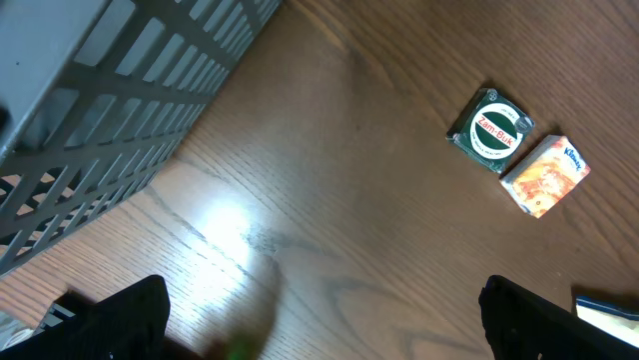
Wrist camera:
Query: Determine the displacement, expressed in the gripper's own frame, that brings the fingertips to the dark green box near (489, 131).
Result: Right by 6.7 inches, down by 1.1 inches, forward by 9.7 inches
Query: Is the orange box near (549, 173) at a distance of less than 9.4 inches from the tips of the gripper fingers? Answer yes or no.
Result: No
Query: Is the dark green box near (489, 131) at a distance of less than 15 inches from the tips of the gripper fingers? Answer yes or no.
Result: Yes
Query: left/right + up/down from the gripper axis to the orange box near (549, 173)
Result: Right by 9.2 inches, down by 2.6 inches
